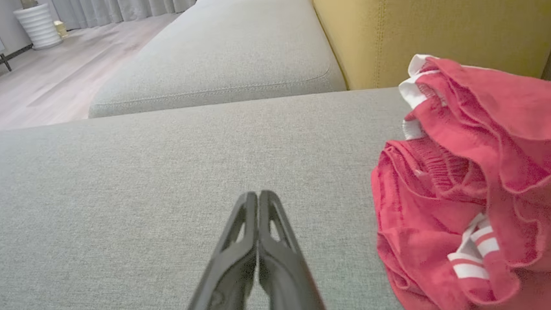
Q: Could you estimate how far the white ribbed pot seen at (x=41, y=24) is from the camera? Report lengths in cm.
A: ~292.6 centimeters.
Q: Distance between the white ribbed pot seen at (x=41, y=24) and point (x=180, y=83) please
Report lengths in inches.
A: ~127.8 inches.
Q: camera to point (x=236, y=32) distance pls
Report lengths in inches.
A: ~32.9 inches.
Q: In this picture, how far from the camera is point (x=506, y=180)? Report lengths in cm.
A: ~16.0 centimeters.
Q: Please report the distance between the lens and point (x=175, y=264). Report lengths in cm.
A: ~22.7 centimeters.
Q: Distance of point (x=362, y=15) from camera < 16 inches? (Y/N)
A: N.
